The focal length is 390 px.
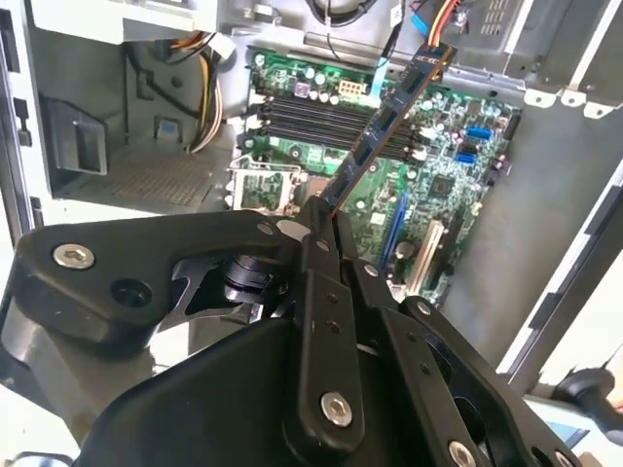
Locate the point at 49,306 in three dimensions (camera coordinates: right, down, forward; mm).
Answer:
(-44, 12, 64)

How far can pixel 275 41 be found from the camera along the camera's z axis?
0.322m

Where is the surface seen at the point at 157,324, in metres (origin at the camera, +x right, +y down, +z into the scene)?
(-0.027, 0.016, 0.068)

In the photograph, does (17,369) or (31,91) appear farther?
(31,91)

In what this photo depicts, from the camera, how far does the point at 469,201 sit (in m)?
0.388

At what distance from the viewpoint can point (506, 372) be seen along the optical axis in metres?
0.286

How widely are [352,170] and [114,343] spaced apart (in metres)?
0.109

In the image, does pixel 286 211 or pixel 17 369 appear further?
pixel 286 211

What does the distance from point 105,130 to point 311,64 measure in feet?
0.598

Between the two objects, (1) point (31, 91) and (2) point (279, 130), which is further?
(2) point (279, 130)

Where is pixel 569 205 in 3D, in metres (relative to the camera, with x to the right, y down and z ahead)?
(0.188, -0.020, 0.276)

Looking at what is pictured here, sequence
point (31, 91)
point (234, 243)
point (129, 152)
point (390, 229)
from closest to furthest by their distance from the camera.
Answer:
point (234, 243) → point (31, 91) → point (129, 152) → point (390, 229)

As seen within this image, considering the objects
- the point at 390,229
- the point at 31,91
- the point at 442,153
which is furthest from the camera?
the point at 390,229

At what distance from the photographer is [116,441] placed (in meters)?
0.050

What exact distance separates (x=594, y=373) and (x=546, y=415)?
0.089 m

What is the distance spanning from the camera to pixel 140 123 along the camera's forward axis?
355 mm

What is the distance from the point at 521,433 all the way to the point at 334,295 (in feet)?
0.158

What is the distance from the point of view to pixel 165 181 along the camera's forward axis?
279mm

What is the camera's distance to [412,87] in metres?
0.140

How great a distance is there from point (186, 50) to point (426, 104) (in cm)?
20.3

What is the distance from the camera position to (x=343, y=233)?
0.141 metres

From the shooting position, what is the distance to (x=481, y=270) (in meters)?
0.378

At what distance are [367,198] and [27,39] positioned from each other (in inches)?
11.21
